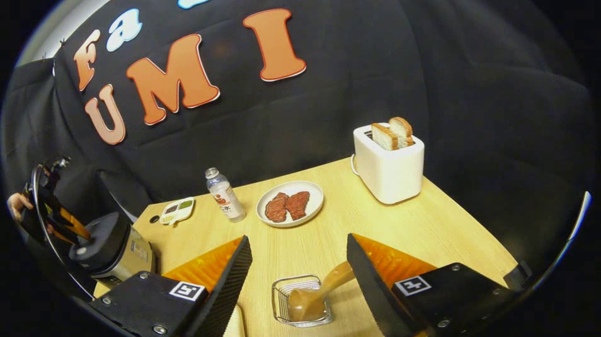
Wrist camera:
Q1. Who is nearer to the camera, the spot at [183, 198] or the spot at [152, 73]?
A1. the spot at [152, 73]

Q2. Please tell me the depth of the spot at [456, 127] as seen from the camera. (Unit: millimeters) No need to be exact.
A2. 608 millimetres

Q3. does the spot at [160, 58] sit closer to the lens than the spot at [428, 87] does
(yes/no)
A3. yes

